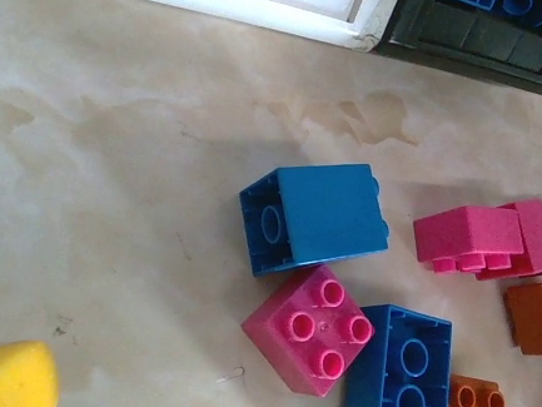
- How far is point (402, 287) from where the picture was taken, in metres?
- Approximately 0.208 metres.
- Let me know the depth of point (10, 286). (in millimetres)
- The depth is 145 millimetres.
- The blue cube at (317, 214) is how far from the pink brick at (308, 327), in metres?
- It comes to 0.036 metres.
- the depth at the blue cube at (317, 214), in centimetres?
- About 16.0 centimetres from the camera.
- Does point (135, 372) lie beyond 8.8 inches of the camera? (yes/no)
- No
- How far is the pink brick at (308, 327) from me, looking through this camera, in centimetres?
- I'd say 15.8 centimetres.
